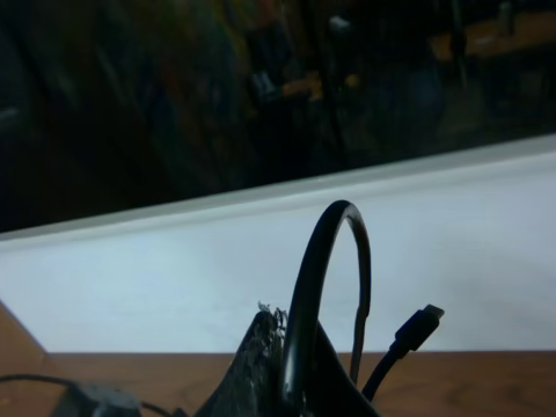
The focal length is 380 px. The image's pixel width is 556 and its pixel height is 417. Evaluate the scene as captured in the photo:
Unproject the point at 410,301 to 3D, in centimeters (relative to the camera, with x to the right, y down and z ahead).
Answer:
(23.2, 16.3, 65.6)

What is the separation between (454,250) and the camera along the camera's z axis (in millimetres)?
580

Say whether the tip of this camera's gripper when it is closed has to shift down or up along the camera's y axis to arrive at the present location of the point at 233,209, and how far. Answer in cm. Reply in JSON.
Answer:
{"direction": "up", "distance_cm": 3.3}

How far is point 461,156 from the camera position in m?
0.537

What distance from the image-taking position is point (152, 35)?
64.9cm

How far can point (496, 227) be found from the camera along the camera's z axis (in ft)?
1.783

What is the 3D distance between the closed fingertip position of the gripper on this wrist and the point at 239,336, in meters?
0.770

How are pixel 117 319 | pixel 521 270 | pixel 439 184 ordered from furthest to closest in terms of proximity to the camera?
pixel 117 319 > pixel 521 270 > pixel 439 184

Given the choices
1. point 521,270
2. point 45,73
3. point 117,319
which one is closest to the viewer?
point 521,270

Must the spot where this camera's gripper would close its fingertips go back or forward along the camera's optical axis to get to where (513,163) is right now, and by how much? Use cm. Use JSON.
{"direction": "forward", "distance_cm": 40.1}

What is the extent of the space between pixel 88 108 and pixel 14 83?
0.172 m

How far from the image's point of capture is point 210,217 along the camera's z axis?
65.8cm

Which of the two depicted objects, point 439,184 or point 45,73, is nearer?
point 439,184

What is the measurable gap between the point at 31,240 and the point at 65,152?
20.7 centimetres

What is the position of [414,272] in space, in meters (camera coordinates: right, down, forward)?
(0.225, 0.106, 0.621)

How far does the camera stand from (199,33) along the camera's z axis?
628 millimetres

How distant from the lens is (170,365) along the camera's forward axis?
88.3cm

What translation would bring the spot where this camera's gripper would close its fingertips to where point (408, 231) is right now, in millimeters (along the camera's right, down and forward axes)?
(202, 1, 485)

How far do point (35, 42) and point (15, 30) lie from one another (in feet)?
0.138

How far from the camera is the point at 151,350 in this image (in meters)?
0.937

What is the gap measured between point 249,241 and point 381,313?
0.275 m

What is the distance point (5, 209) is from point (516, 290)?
3.827ft

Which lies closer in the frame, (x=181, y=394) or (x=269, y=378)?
(x=269, y=378)

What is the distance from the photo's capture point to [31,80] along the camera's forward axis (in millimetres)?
758

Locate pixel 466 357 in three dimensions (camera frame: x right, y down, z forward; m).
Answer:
(0.342, 0.271, 0.679)

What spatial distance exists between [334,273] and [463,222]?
0.226 m
